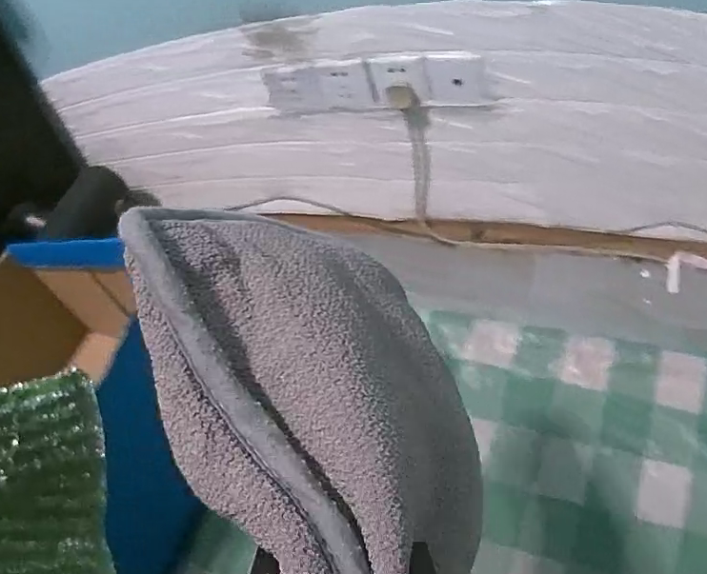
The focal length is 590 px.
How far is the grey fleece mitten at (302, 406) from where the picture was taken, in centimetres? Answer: It's about 11.6 centimetres away.
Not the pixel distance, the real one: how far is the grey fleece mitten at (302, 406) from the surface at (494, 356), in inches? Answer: Around 10.0 inches.
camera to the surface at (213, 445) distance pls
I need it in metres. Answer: Roughly 0.117 metres.
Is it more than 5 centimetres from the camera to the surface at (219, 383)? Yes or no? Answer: yes
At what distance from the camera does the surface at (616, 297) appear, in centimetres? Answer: The surface at (616, 297) sits about 83.3 centimetres away.
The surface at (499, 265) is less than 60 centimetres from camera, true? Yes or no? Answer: no
